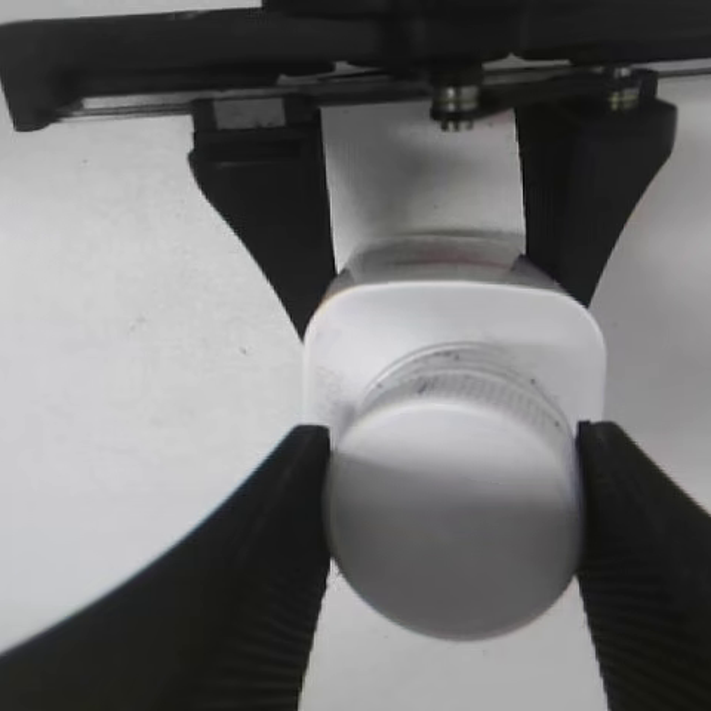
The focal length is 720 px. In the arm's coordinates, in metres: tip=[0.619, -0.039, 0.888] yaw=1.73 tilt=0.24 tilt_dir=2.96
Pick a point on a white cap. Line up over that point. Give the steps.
White cap: at (452, 526)
Spot straight below the gripper: (455, 480)
Gap right in the image ≈ -0.003 m
Gap up in the image ≈ 0.006 m, after correcting for the viewing angle (in raw pixels, the point is below the landing spot)
Image right, in the arm's axes = (cos(yaw), sin(yaw)) = (cos(1.73), sin(1.73)) = (-0.159, 0.987)
Image up, in the arm's axes = (-sin(yaw), cos(yaw)) = (-0.987, -0.159)
Move = gap right × image right + gap up × image up = -0.003 × (-0.159, 0.987) + 0.006 × (-0.987, -0.159) = (-0.005, -0.004) m
New position = tip + move = (0.619, -0.039) + (-0.005, -0.004) = (0.614, -0.043) m
Distance to move = √((-0.005)² + (-0.004)²) = 0.006 m
Already lined up (within 0.02 m)? 0.006 < 0.02, so yes
